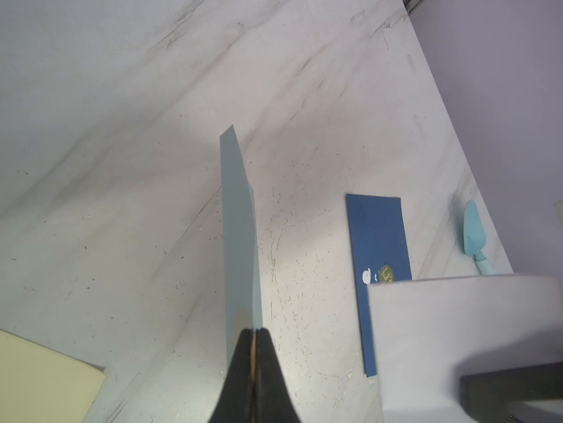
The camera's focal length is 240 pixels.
How far is the point at [156, 43] from me, looking through this camera? Answer: About 25.9 centimetres.
How far is the point at [446, 34] from me, looking through this camera? Answer: It's roughly 52.7 centimetres from the lens.
how far away is the point at [257, 67] from the camera in this shot Answer: Estimated at 31.8 centimetres.
What's the distance from my viewpoint to the point at [121, 88]? Answer: That's 23.4 centimetres.
Camera distance of the point at [302, 355]? Answer: I'd estimate 28.1 centimetres.
What's the range from the camera to the point at [436, 19]? Answer: That's 53.2 centimetres.
From the point at [429, 46], how far is the point at [121, 88]? Answer: Approximately 62.4 centimetres.
